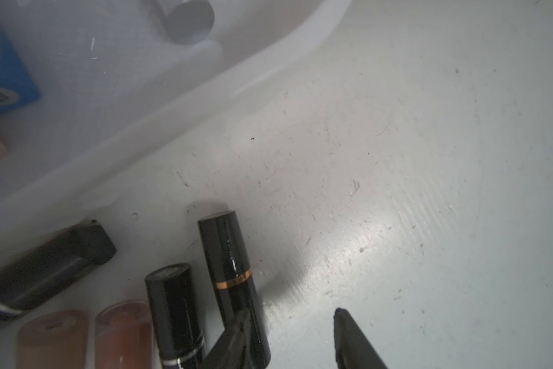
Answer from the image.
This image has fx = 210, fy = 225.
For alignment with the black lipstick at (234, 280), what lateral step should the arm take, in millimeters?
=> left: 24
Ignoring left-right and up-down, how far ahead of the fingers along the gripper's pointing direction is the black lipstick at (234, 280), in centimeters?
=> 1.2
